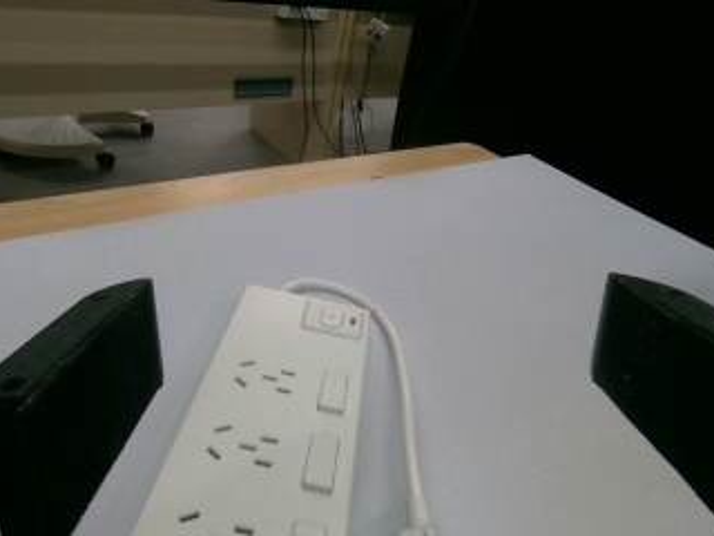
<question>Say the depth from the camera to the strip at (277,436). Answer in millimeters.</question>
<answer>233 millimeters</answer>
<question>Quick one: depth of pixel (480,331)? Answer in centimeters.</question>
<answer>37.0 centimeters</answer>
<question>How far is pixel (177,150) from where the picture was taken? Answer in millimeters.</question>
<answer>1902 millimeters</answer>
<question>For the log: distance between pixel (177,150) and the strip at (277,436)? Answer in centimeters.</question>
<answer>188.6 centimeters</answer>
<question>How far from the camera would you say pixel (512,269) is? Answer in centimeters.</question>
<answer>45.1 centimeters</answer>
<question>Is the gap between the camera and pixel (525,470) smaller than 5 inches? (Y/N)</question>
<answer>N</answer>
